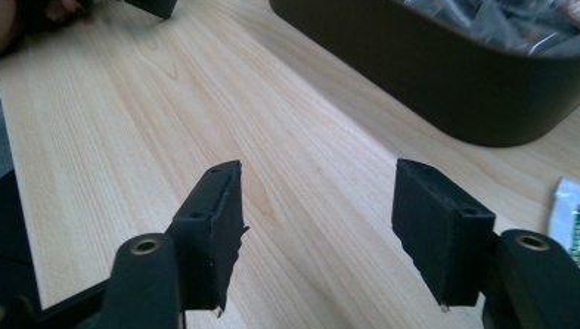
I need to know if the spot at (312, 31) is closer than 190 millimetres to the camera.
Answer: No.
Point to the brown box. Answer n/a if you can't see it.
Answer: (458, 78)
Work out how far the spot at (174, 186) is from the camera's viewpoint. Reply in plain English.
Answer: Seen from the camera, the spot at (174, 186) lies at a depth of 193 millimetres.
